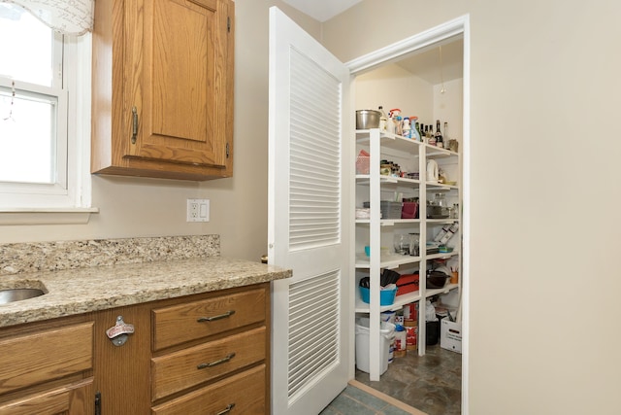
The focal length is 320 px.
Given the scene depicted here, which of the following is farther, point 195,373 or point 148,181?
point 148,181

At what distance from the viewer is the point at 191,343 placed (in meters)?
1.12

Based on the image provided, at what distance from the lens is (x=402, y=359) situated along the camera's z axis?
106 inches

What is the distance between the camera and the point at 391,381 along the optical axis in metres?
2.32

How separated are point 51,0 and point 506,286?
7.50 feet

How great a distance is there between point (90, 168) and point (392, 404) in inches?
82.8

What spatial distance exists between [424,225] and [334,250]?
121 cm

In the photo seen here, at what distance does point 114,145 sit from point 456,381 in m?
2.57

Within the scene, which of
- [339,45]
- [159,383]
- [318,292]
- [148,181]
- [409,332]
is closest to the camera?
[159,383]

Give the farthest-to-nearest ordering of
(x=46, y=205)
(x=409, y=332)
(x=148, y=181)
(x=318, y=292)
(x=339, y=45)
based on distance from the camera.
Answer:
(x=409, y=332), (x=339, y=45), (x=318, y=292), (x=148, y=181), (x=46, y=205)

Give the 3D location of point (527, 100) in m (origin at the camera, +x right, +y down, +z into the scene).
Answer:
(0.98, -0.48, 1.47)

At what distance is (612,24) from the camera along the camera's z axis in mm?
1268

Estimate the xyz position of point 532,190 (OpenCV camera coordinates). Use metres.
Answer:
(0.99, -0.08, 1.45)

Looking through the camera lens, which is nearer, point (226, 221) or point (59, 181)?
point (59, 181)

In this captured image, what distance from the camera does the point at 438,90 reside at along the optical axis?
3.70m

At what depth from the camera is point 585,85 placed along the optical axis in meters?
1.32

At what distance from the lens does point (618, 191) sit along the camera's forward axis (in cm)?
125

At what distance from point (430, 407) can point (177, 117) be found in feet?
7.12

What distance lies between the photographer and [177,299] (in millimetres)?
1071

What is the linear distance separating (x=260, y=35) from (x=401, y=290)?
2224 millimetres

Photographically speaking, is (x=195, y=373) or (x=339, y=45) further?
(x=339, y=45)

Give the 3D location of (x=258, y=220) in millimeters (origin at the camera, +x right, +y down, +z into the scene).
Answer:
(-328, 80, 2053)

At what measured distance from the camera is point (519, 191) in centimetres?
149
